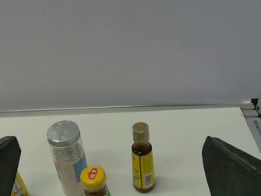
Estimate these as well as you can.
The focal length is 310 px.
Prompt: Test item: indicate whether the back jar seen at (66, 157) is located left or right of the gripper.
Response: Left

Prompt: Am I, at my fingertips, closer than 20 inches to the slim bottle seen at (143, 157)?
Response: Yep

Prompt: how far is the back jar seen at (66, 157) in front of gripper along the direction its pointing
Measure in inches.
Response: 7.6 inches

